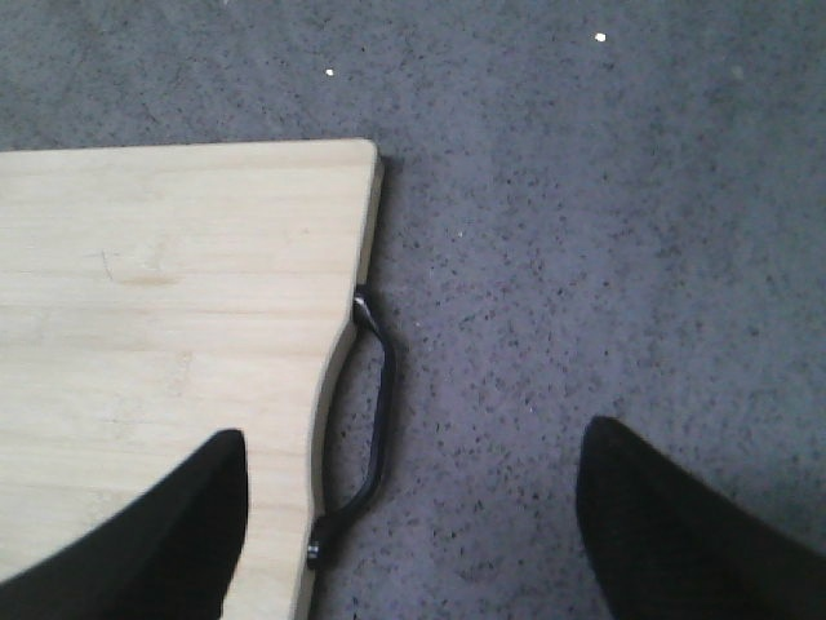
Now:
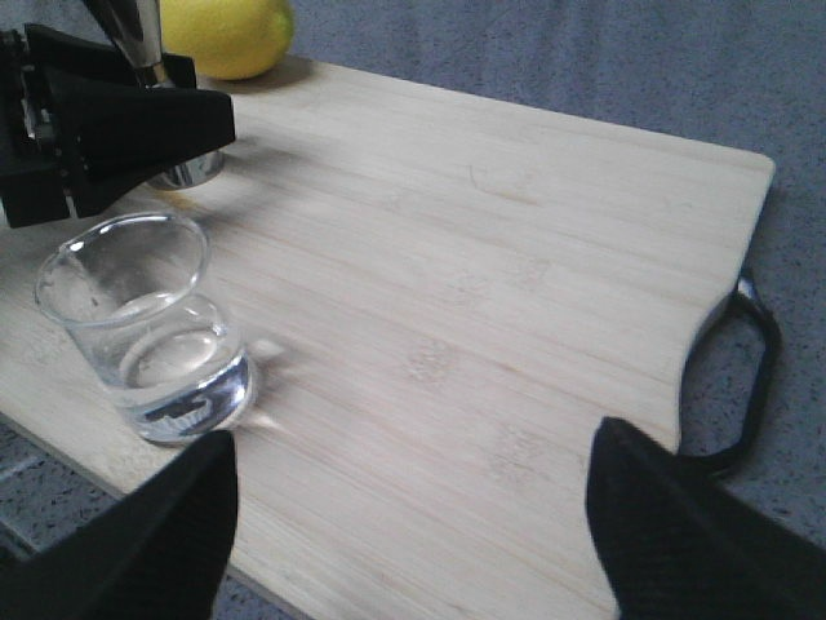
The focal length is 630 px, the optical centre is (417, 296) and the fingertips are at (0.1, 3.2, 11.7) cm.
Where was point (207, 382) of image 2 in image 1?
out of view
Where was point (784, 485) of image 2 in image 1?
[414, 494]
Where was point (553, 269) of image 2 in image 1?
[195, 360]
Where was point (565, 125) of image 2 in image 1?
[185, 162]
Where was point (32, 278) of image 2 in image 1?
out of view
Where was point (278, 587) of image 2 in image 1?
out of view
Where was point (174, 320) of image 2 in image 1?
out of view
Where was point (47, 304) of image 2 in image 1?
out of view
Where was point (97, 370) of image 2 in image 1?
out of view
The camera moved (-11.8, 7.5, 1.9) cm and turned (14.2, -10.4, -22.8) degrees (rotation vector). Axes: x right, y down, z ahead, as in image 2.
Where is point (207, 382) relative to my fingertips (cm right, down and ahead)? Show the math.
Match in image 1: out of view, so can't triangulate
Depth ≈ 20.4 cm
Right of the camera = (x - centre x) × depth / focal length = (207 - 417) × 20.4 / 630 = -6.8 cm
Down from the camera = (y - centre y) × depth / focal length = (382 - 296) × 20.4 / 630 = 2.8 cm
From the fingertips = (right, down, depth) - fingertips = (-6.8, 2.8, 20.4) - (0.1, 3.2, 11.7) = (-6.9, -0.4, 8.7) cm
If I closed now, would that point be between the fingertips? no
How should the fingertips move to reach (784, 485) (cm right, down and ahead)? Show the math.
Match in image 1: (414, 494)
Lens distortion: small
With the camera's turn undone = (414, 494) rotated by (-14.2, 10.4, 22.8) degrees = (413, 686)
Shift in x = 413 - 784 = -371 px
Pixels from centre = 413 - 417 = -4 px
Depth = (focal length × move right - pixels from centre × move ahead) / shift = (630 × (-11.8) - (-4) × 1.9) / (-371) = (-7434 - (-7.6)) / (-371) = -7426.4 / (-371) = 20.0 cm
Right of the camera ≈ 11.5 cm
Down from the camera ≈ 5.9 cm
From the fingertips = (right, down, depth) - fingertips = (11.5, 5.9, 20.0) - (0.1, 3.2, 11.7) = (11.4, 2.7, 8.3) cm
If I closed now, would that point be between the fingertips? no
